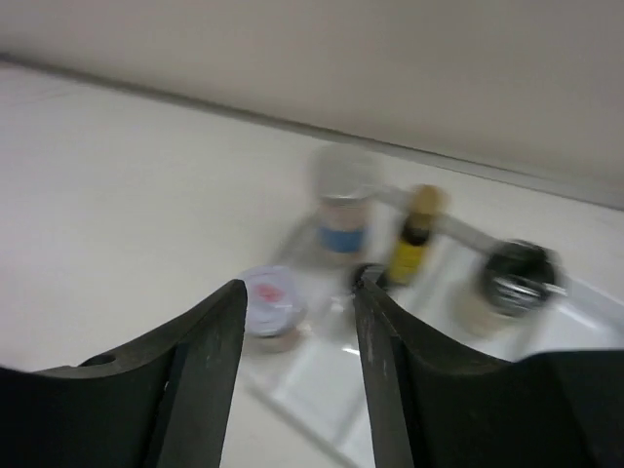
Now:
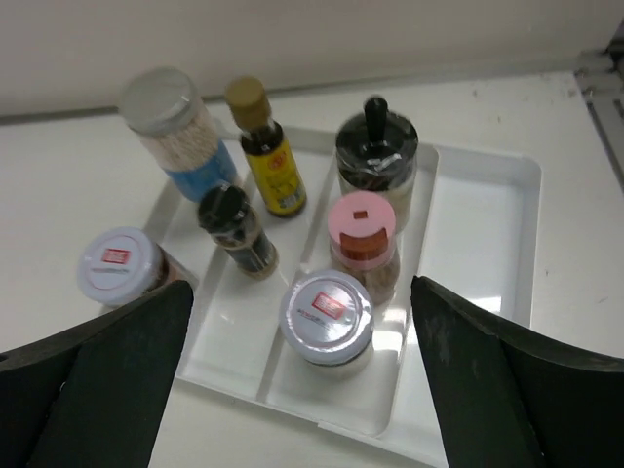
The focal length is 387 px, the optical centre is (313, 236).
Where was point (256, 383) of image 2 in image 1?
[336, 427]
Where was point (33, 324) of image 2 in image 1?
[156, 303]
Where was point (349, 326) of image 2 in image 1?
hidden
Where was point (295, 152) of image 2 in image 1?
hidden
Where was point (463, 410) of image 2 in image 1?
on the gripper
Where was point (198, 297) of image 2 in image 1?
[305, 333]
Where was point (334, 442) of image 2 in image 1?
out of view
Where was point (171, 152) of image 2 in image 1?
[335, 219]
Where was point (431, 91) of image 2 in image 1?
[561, 203]
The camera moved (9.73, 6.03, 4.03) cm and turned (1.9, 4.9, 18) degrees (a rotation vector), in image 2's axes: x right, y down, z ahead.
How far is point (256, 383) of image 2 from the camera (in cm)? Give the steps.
In image 1: (336, 427)
Lens distortion: small
Without the rotation = (336, 427) rotated by (-1.9, -4.9, -18) degrees = (364, 430)
Shift in x = 364 - 256 = 108 px
Pixels from centre = 364 - 313 = 51 px
Depth = (focal length · move right - pixels from centre · move ahead) / shift = (387 · 9.73 - 51 · 4.03) / 108 = (3765.51 - 205.53) / 108 = 3559.98 / 108 = 33.0 cm
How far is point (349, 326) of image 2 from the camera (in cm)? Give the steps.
In image 1: hidden, so can't triangulate
Estimated depth ≈ 23.9 cm
